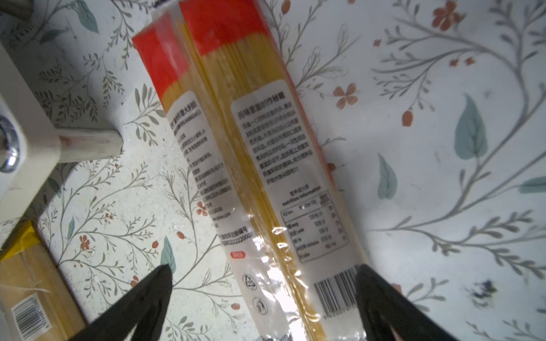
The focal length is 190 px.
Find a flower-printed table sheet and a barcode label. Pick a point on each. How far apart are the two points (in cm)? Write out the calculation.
Flower-printed table sheet: at (419, 78), depth ≈ 10.5 cm
Barcode label: at (336, 289), depth ≈ 10.4 cm
Difference across the image ≈ 11.8 cm
Depth difference = 10.5 − 10.4 = 0.1 cm
Distance = √(difference across the image² + depth difference²) = √(11.8² + 0.1²) = 11.8 cm
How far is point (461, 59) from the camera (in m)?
0.099
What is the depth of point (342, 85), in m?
0.116
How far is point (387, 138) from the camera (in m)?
0.112
